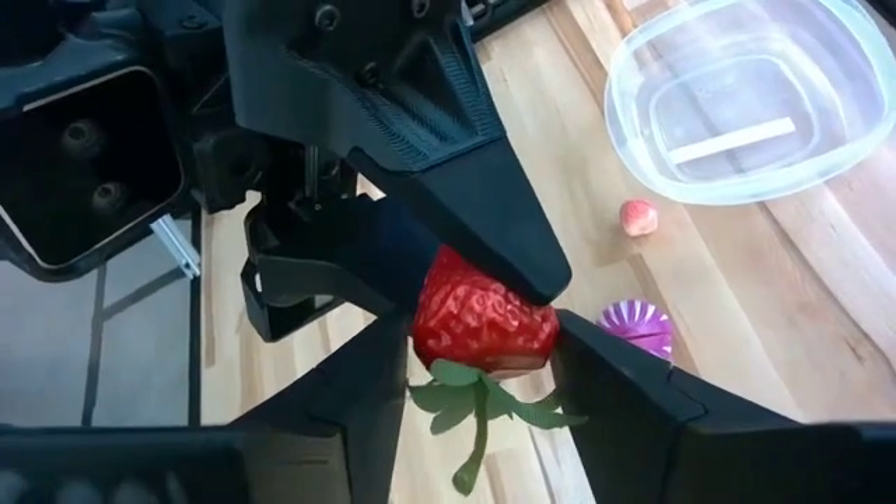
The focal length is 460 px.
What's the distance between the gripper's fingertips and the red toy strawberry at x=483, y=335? 16 mm
